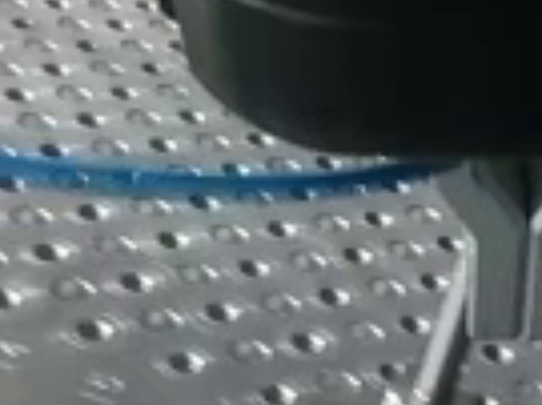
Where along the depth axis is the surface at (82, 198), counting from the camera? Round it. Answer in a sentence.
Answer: I'd say 0.30 m.
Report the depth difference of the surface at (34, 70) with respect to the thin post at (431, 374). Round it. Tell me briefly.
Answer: by 0.11 m
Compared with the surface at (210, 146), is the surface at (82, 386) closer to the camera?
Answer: Yes.
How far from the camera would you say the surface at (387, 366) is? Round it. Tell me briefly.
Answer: 0.26 m, roughly.
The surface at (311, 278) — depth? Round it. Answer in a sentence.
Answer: The camera is 0.29 m from the surface at (311, 278).
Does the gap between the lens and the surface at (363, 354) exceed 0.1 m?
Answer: Yes.
